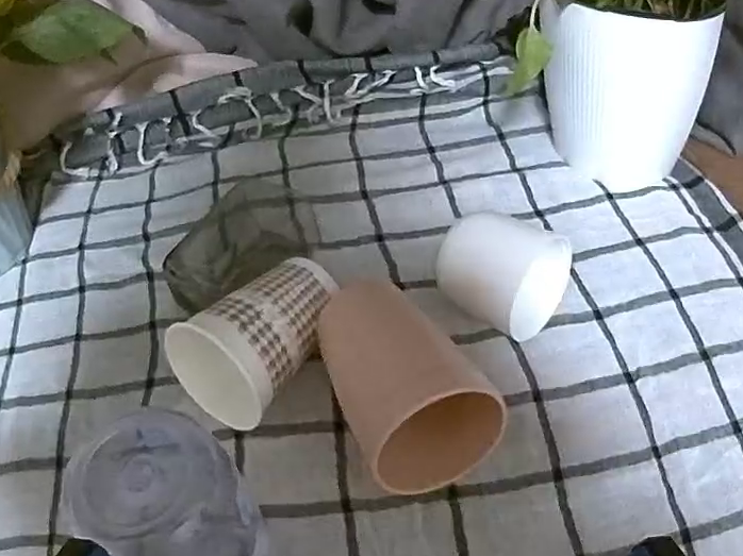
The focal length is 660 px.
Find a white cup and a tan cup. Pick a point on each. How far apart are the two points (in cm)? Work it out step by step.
White cup: at (502, 270), depth ≈ 36.8 cm
Tan cup: at (455, 428), depth ≈ 35.7 cm
Gap in the image plane ≈ 9.4 cm
Depth gap = 36.8 − 35.7 = 1.1 cm
Distance = √(gap in the image plane² + depth gap²) = √(9.4² + 1.1²) = 9.5 cm
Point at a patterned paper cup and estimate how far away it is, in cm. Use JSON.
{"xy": [236, 352], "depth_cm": 34.1}
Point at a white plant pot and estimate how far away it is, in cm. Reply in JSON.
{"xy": [626, 79], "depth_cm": 40.6}
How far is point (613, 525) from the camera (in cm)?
32.3
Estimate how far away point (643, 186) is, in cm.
48.7
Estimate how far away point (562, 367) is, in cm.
39.0
